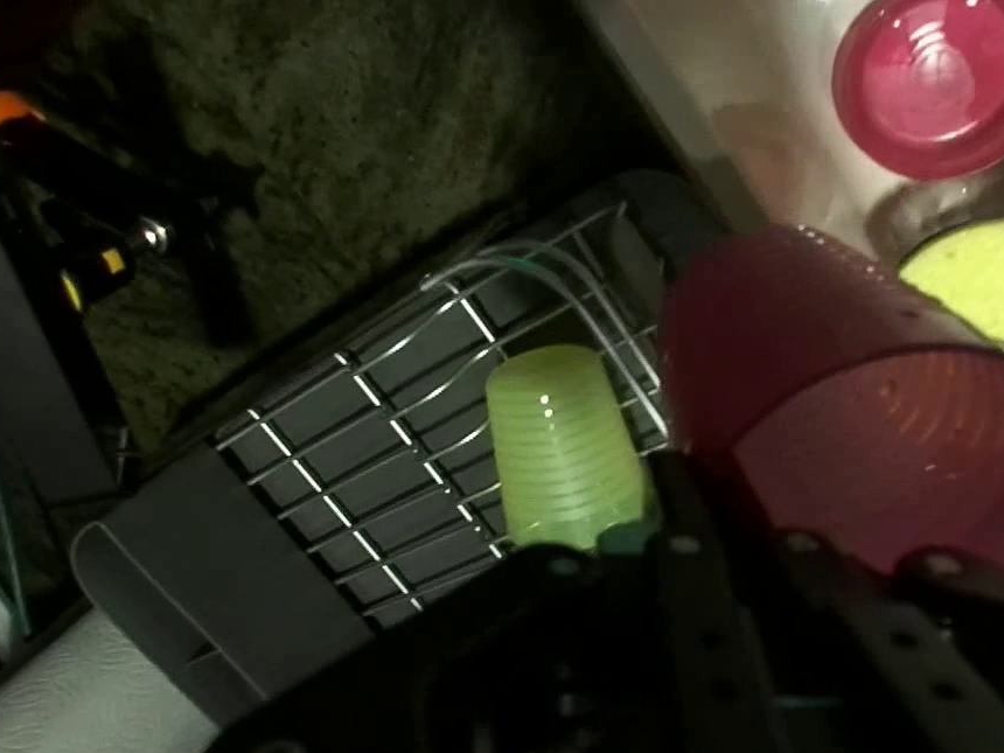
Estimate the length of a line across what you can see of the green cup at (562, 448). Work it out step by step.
Real size ~ 6.5 cm
Endpoints: (496, 460), (629, 437)
Size in pixels = sqrt((629 - 496)**2 + (460 - 437)**2) = 135 px
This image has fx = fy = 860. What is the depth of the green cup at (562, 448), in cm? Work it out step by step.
Distance from the camera = focal length * real size / size in pixels = 860 * 6.5 / 135 = 41.4 cm
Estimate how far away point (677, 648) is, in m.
0.095
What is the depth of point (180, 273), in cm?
56.2
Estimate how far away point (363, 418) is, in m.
0.516
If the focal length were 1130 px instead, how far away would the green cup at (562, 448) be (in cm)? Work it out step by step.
Distance from the camera = focal length * real size / size in pixels = 1130 * 6.5 / 135 = 54.4 cm
